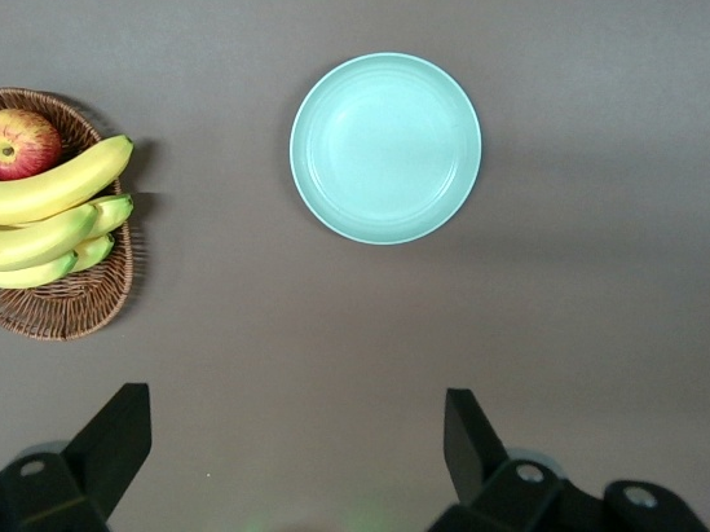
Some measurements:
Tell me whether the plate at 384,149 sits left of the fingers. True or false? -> false
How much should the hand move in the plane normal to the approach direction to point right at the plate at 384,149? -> right by 68 millimetres / up by 112 millimetres
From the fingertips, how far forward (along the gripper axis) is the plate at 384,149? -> 386 millimetres
